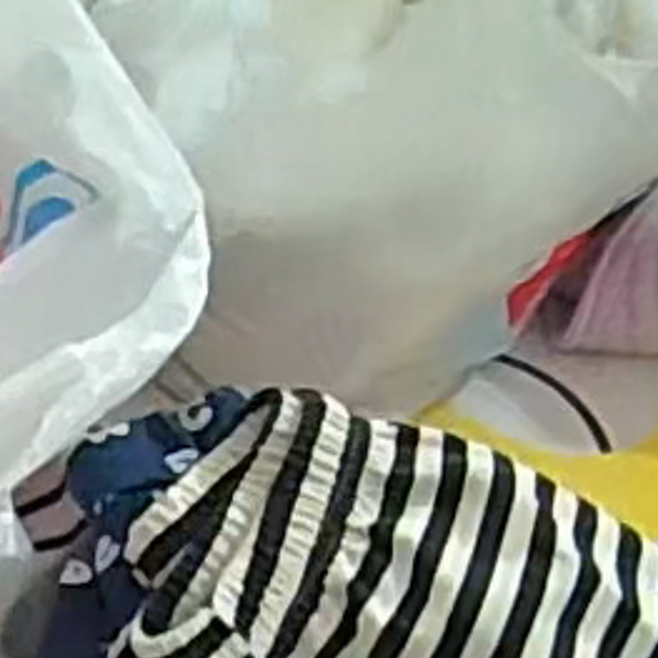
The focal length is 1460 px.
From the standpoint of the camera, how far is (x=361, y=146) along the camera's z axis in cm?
58.1

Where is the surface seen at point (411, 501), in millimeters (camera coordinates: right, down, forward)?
(27, 58, 489)

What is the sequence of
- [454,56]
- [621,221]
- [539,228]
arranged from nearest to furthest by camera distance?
[454,56] → [539,228] → [621,221]

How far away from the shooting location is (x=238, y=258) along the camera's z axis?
2.045 feet

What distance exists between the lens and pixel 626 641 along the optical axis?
481 mm

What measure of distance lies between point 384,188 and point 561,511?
157mm

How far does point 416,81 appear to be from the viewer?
56.7 centimetres

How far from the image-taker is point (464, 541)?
48.2cm

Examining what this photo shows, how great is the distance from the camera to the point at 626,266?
736 millimetres

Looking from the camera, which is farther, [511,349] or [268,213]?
[511,349]

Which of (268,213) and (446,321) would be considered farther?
(446,321)

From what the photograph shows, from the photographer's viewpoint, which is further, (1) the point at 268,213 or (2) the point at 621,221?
(2) the point at 621,221

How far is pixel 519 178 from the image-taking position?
613 mm

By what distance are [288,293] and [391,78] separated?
11.5 centimetres

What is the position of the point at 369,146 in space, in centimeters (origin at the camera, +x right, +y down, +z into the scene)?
(1.5, -7.2, 58.1)

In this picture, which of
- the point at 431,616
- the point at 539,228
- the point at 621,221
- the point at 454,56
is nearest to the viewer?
the point at 431,616

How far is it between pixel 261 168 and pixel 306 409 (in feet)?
0.437

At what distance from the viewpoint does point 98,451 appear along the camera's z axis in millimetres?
527

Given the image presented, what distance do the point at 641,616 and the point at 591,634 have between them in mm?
22

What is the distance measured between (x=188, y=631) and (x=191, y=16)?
0.253 metres

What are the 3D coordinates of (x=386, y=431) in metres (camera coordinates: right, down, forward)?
(0.020, 0.035, 0.507)

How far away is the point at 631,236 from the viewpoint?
734mm

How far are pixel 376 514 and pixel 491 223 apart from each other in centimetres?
18.1
